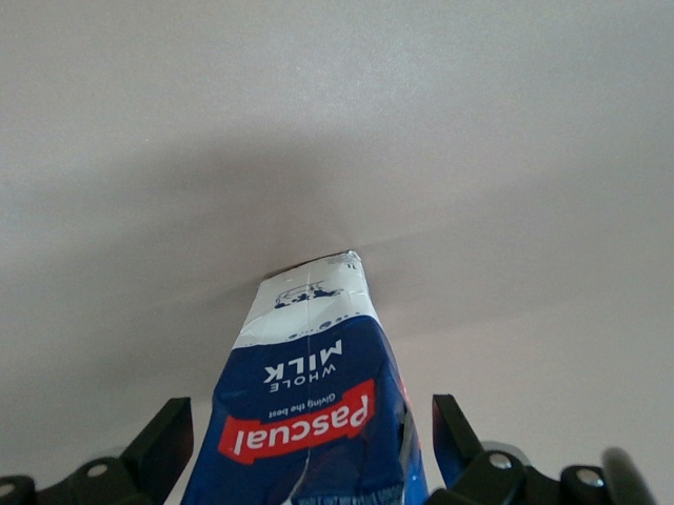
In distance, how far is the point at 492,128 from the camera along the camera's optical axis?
0.273 m

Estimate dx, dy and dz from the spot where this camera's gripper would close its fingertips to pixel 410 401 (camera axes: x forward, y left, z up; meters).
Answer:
(0.172, -0.069, -0.062)

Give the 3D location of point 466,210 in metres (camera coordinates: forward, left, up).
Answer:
(0.290, -0.090, 0.031)

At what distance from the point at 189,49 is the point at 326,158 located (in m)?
0.104

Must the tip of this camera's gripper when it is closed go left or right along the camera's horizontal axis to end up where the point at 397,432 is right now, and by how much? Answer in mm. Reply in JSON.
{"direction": "right", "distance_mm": 28}

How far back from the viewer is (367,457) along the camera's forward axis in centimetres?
11.3

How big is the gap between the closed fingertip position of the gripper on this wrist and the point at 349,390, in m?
0.031

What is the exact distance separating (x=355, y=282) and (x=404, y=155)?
0.321 ft

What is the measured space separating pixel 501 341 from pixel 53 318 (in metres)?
0.335

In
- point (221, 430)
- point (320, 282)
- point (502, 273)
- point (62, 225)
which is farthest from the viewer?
point (502, 273)

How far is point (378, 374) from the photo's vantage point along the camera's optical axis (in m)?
0.145

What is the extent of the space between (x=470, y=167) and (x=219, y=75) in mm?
174

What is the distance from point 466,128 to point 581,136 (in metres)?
0.084

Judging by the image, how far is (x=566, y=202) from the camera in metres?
0.295

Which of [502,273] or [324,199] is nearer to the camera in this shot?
[324,199]

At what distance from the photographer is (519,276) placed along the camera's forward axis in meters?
0.310

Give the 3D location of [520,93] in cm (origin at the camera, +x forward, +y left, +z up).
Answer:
(26.8, -12.0, 10.7)

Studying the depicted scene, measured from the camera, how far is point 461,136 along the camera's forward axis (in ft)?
0.896

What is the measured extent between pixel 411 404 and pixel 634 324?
19.6 centimetres

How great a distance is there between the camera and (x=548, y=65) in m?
0.265

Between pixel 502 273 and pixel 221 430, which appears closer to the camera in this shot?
pixel 221 430

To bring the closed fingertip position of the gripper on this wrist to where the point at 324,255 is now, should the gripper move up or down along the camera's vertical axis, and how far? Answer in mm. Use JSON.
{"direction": "up", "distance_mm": 59}

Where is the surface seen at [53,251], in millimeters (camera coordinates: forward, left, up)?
(270, 192, 1)

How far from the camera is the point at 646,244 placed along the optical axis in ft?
1.025

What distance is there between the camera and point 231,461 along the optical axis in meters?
0.123

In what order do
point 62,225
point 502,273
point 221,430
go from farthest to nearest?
point 502,273 > point 62,225 > point 221,430

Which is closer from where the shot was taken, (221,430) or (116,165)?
(221,430)
